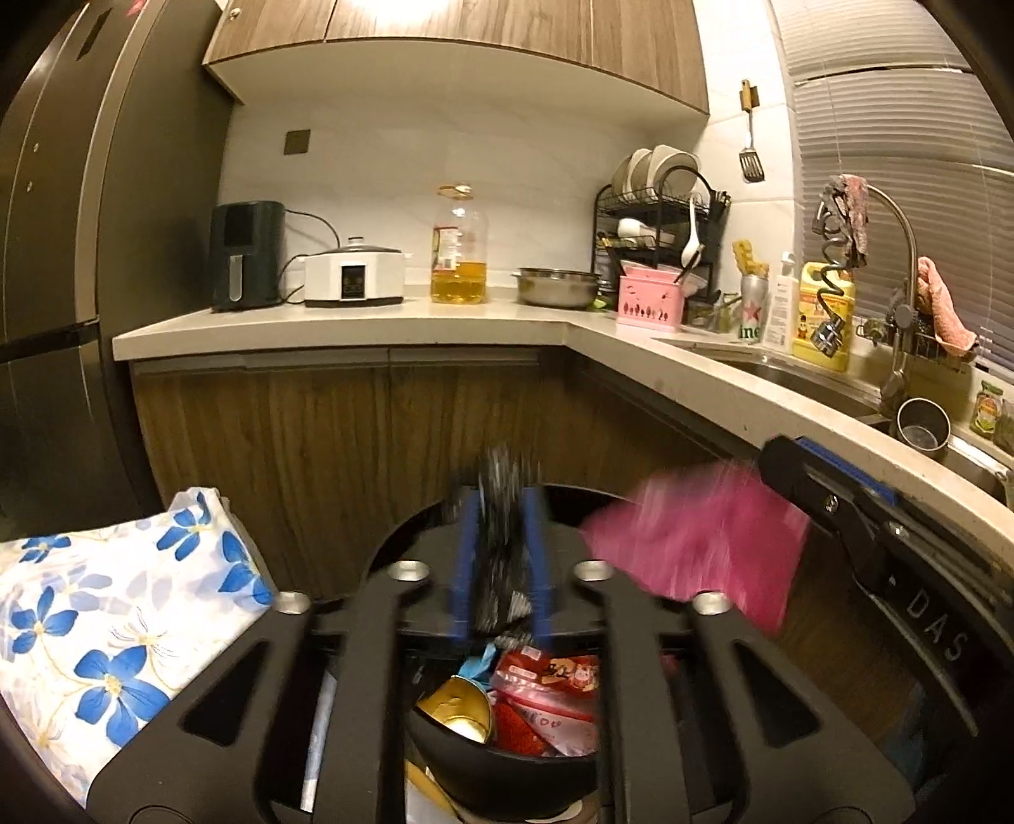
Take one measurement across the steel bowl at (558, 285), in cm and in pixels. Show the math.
Actual span ~ 23.4 cm
Edges: (517, 286), (596, 292)
Span in the image = sqrt((596 - 517)**2 + (292 - 286)**2) = 79 px
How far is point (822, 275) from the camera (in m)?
0.56
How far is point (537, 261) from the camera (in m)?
1.25
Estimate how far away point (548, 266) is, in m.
1.27
